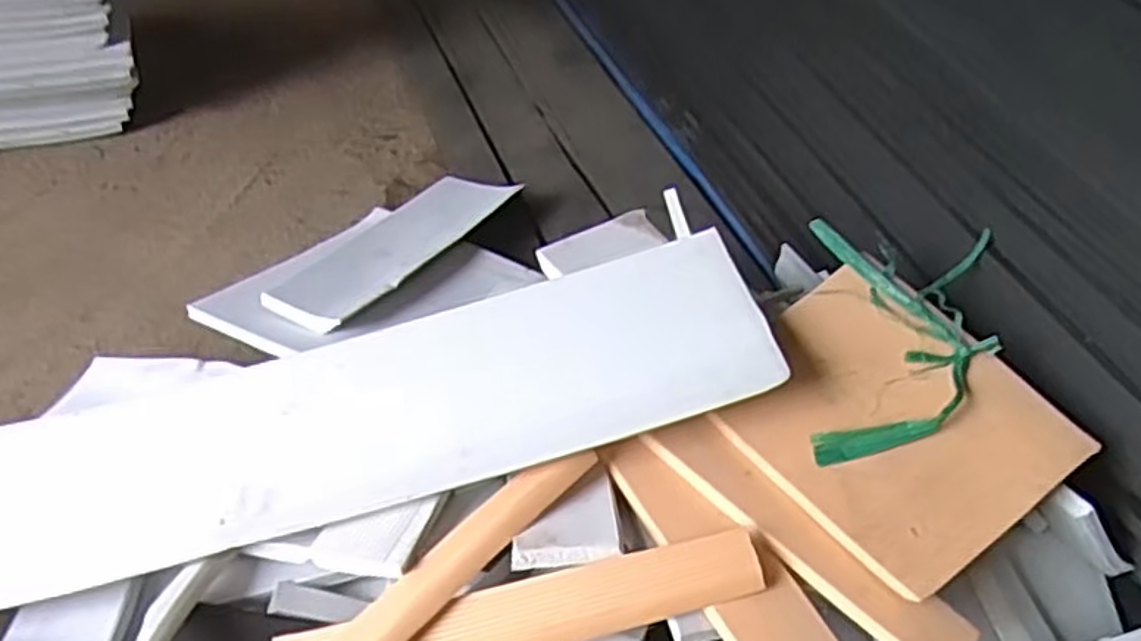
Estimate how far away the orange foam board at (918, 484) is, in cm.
56.6
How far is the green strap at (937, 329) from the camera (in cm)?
60.3
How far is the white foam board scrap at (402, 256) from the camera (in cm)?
80.9
